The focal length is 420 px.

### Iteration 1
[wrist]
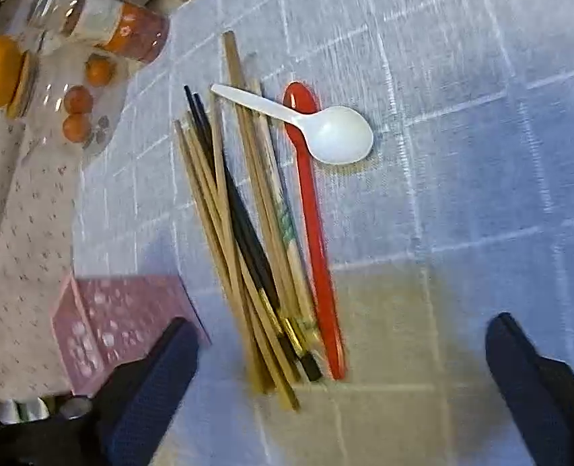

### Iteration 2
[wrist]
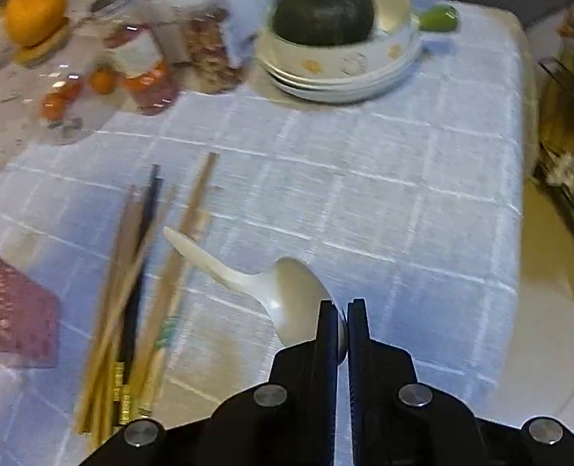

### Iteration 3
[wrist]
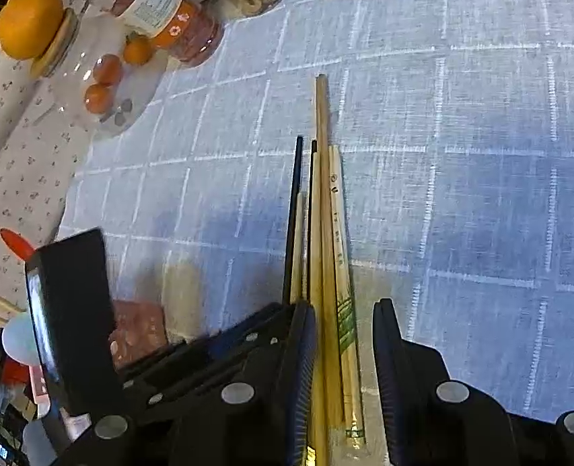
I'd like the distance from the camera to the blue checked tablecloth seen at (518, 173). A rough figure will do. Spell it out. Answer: One hundred ninety-eight millimetres
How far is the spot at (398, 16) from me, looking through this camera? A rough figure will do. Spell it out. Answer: Two hundred sixty-three millimetres
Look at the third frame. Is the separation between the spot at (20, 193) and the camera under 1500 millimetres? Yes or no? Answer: Yes
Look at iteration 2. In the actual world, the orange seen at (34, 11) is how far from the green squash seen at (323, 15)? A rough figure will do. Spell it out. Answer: Three hundred nineteen millimetres
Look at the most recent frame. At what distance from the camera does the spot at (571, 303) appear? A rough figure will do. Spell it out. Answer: One hundred seventy millimetres
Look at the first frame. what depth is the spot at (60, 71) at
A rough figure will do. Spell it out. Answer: Four hundred one millimetres
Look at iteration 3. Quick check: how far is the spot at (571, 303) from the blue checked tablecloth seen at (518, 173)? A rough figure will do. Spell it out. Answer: Seventy-seven millimetres
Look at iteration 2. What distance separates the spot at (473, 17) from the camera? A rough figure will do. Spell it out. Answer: Four hundred fifty millimetres
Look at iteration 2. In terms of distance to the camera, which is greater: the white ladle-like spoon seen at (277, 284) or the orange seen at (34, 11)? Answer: The orange
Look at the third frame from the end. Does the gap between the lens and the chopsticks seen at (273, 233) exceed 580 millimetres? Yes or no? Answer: No
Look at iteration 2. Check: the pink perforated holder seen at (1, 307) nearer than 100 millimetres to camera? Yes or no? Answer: No
